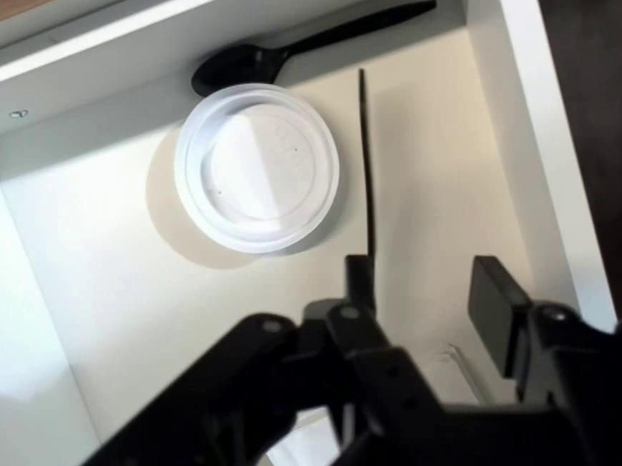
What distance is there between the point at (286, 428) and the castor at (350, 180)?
I don't see the castor anywhere in the frame.
